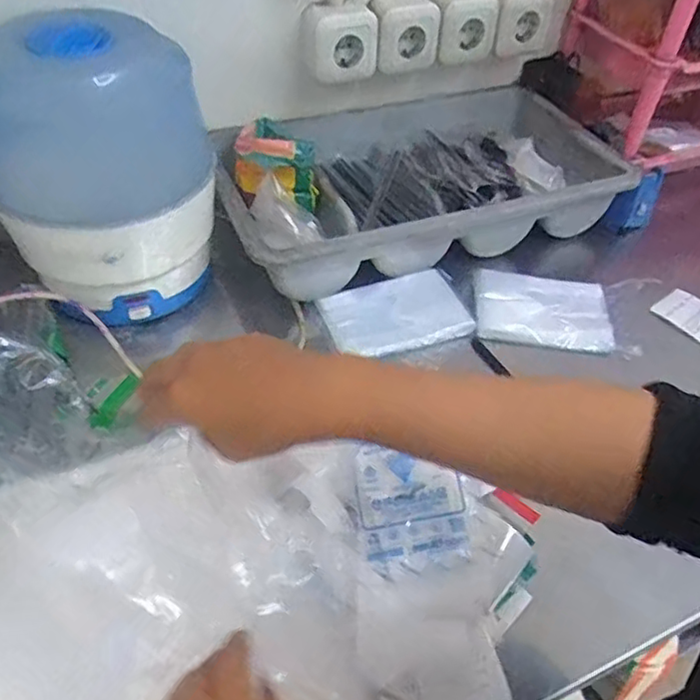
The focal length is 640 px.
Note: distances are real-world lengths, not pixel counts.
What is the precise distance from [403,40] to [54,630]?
0.688 meters

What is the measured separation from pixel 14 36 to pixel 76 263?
19.2cm

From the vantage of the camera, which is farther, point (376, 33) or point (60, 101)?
point (376, 33)

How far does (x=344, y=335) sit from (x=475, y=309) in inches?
6.10

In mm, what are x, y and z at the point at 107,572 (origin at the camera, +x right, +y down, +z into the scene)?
(-164, 151, 434)

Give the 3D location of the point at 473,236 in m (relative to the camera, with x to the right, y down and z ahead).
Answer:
(0.144, -0.132, 0.737)

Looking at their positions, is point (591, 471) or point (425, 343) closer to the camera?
point (591, 471)

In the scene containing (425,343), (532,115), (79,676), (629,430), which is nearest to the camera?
(629,430)

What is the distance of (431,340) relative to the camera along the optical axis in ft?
2.254

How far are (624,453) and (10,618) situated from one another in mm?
398

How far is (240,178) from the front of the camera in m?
0.730

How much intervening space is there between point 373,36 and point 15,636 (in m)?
0.676

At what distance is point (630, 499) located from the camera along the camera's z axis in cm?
34.5

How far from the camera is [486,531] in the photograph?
1.566ft

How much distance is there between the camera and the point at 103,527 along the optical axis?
1.461 feet

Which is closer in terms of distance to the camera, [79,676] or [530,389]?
[530,389]

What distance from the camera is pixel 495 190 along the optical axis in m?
0.750

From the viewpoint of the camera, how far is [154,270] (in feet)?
2.080

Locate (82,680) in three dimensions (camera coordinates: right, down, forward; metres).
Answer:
(-0.172, 0.213, 0.412)

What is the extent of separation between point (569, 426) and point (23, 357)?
475 mm

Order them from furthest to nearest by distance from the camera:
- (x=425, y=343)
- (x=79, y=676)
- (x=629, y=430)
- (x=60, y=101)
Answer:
(x=425, y=343)
(x=60, y=101)
(x=79, y=676)
(x=629, y=430)

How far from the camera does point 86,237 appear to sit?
59.1 centimetres

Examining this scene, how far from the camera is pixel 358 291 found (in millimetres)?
717
